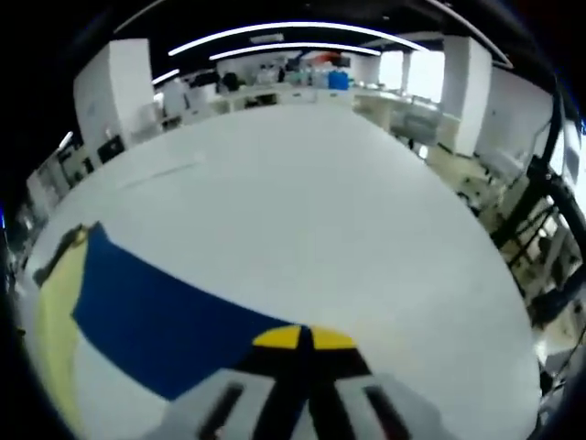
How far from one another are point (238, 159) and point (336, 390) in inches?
14.20

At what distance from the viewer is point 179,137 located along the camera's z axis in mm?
540

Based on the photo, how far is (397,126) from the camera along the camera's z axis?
1.927 metres

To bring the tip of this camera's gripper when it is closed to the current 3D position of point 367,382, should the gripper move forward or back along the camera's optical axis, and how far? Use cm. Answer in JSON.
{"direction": "back", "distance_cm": 7.0}

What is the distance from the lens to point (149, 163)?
397 millimetres

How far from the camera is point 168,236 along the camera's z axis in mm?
197

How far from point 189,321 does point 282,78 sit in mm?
6164

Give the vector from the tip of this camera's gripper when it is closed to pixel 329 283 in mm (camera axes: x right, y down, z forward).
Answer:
(12, -17, 26)

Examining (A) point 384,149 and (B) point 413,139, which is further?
(B) point 413,139

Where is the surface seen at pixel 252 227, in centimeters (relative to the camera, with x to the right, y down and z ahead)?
(-5.2, -0.9, 20.0)

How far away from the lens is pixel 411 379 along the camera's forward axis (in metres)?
0.092

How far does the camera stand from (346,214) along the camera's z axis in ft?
0.684

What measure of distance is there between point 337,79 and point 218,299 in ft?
8.332

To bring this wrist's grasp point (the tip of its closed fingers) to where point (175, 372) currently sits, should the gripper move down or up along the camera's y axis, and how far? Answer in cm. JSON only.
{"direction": "down", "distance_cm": 4.2}

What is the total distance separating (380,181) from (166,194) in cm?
34.5

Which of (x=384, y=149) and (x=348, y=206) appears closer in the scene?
(x=348, y=206)

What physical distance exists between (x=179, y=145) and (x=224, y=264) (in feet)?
1.743

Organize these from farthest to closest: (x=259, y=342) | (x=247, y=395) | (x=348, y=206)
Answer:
1. (x=348, y=206)
2. (x=259, y=342)
3. (x=247, y=395)

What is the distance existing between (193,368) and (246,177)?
25.5cm

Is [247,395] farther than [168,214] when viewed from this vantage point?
No

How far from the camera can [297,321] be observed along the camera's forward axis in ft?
0.435

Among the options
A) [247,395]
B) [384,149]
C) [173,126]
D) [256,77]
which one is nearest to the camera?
[247,395]

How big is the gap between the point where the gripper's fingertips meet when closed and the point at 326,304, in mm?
16

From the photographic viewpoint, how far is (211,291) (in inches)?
5.89

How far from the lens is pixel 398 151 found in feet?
1.122

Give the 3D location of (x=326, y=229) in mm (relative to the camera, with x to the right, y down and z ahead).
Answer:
(26, -7, 194)

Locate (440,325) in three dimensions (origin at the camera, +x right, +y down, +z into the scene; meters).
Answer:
(0.116, 0.074, 0.117)
